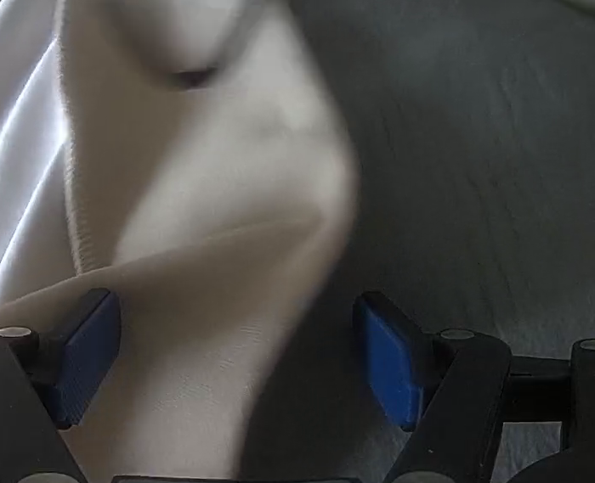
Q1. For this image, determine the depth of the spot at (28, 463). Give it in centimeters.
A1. Its depth is about 6.6 centimeters.

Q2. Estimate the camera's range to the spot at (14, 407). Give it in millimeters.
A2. Roughly 77 millimeters from the viewpoint.

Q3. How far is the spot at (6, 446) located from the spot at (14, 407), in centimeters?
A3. Looks like 0.9 centimeters.

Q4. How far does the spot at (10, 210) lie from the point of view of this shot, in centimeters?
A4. Estimated at 22.5 centimeters.

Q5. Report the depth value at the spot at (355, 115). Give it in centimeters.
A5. The depth is 20.9 centimeters.

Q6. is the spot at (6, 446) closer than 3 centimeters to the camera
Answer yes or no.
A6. no

